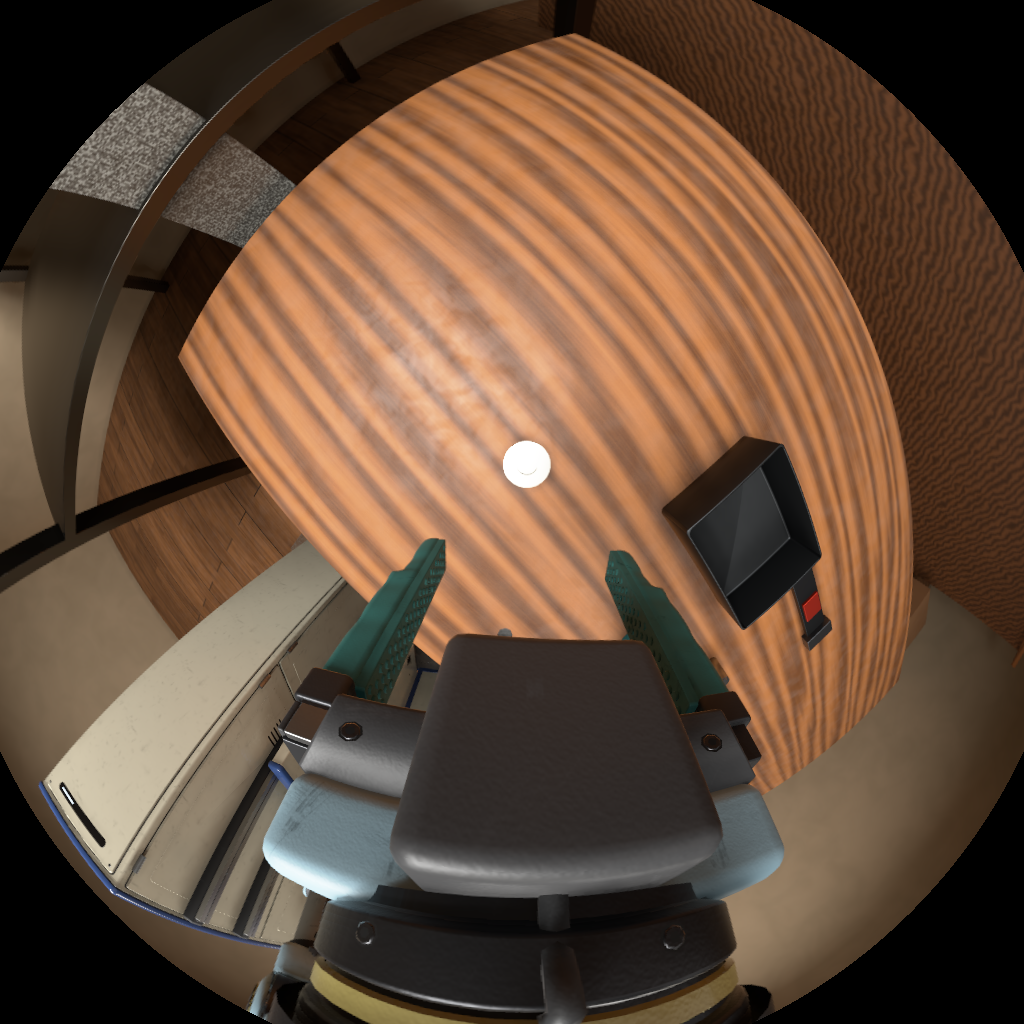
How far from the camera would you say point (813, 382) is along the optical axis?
0.375 m

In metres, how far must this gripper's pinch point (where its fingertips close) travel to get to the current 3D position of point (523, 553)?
0.314

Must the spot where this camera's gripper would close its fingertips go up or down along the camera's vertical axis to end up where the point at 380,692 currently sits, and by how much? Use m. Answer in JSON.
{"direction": "down", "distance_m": 0.025}

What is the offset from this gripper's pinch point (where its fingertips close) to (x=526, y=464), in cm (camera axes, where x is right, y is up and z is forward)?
(1.1, 8.6, 27.4)

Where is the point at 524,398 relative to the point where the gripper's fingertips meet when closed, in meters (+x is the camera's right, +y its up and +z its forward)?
(0.008, 0.167, 0.248)

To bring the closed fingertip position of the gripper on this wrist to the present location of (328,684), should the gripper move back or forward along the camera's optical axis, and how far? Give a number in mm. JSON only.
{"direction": "back", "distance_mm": 102}

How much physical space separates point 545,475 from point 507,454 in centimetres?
5.6

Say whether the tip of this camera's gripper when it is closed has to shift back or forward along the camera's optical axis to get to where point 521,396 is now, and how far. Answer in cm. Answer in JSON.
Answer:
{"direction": "forward", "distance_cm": 24.7}

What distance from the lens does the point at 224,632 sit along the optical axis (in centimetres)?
47.7

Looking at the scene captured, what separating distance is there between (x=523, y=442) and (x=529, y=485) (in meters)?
0.057

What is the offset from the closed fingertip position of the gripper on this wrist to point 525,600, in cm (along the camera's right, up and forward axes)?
(1.3, -11.0, 33.6)

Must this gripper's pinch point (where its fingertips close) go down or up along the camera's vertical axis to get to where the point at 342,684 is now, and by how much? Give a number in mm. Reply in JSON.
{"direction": "down", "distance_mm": 17}

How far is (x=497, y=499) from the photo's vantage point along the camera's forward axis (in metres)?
0.456

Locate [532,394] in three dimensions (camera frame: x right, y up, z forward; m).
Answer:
(0.026, 0.148, 0.413)

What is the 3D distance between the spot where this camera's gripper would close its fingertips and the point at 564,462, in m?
0.292

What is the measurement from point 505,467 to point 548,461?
5.6cm

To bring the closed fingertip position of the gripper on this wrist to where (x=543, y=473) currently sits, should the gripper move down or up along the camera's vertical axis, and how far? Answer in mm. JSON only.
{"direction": "up", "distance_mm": 73}

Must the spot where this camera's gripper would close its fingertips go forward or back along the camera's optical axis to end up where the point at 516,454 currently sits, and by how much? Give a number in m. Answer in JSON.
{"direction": "forward", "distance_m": 0.262}

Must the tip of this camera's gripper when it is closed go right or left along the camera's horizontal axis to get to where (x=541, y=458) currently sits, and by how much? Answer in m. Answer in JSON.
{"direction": "right", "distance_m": 0.030}

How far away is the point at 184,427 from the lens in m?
1.266
